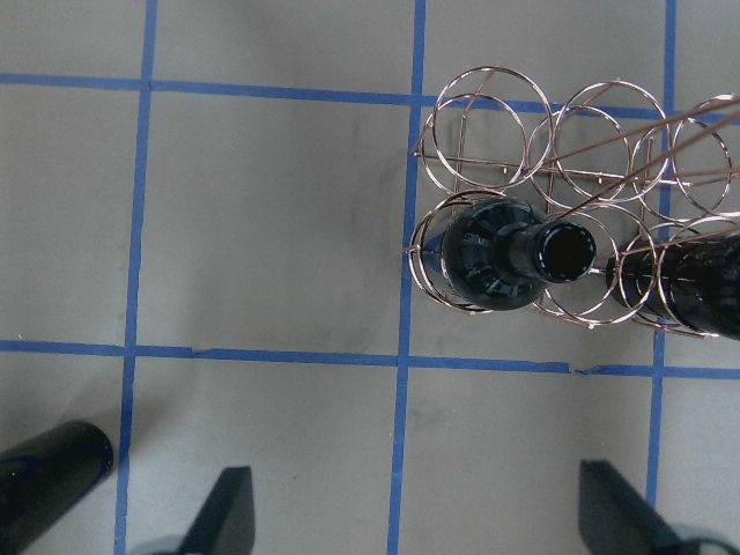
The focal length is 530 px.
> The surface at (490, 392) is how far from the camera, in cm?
about 49 cm
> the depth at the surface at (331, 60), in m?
about 0.48 m
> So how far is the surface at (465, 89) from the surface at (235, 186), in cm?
about 23 cm
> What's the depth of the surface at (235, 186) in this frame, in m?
about 0.48 m
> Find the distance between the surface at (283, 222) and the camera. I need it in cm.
about 48 cm
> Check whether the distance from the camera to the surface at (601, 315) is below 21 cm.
no
